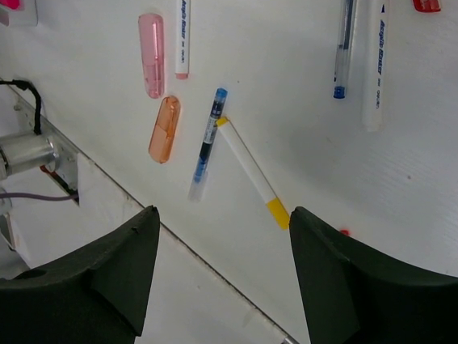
**Question:** A curtain is raised over the photo from its bottom edge. Which of the orange highlighter seen at (161, 146) or the pink highlighter seen at (149, 23) gets covered first?
**Answer:** the orange highlighter

**Question:** Printing this photo line by line beginning at the top, would the orange highlighter seen at (161, 146) start printing earlier than the pink highlighter seen at (149, 23)?
**Answer:** no

